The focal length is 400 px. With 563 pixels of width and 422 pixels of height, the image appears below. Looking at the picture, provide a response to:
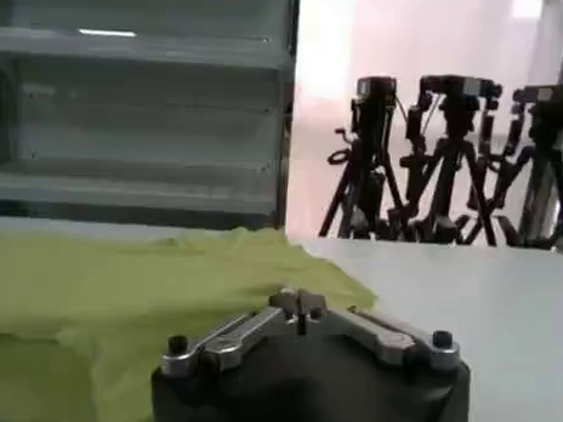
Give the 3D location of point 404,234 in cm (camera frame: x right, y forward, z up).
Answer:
(36.3, 117.8, -7.0)

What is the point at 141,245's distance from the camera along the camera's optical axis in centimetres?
51.5

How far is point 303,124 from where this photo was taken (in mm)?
1461

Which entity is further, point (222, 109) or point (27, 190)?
point (222, 109)

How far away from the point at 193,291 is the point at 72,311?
0.107m

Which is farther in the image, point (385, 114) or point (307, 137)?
point (307, 137)

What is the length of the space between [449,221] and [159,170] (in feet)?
3.068

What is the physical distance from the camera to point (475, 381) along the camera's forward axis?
0.294m

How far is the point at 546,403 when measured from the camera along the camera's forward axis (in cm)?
27.5

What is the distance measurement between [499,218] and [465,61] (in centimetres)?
62.6

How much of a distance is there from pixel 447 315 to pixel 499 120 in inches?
52.88

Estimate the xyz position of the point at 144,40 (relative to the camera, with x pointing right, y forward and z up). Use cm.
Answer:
(-33.0, 97.6, 41.1)

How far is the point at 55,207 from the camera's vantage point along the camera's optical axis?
139.5cm

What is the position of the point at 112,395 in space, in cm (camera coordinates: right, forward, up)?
(-10.8, 25.6, -11.8)

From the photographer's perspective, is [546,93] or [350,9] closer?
[546,93]

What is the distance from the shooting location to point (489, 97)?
46.42 inches

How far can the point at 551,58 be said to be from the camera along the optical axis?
1535mm

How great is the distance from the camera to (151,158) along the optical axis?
139.2 centimetres

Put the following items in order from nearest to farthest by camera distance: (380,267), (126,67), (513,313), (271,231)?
1. (513,313)
2. (380,267)
3. (271,231)
4. (126,67)

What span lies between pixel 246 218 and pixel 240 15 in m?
0.669

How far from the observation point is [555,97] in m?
1.112

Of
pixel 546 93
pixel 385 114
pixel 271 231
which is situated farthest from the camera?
pixel 546 93

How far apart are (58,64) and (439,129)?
1247mm
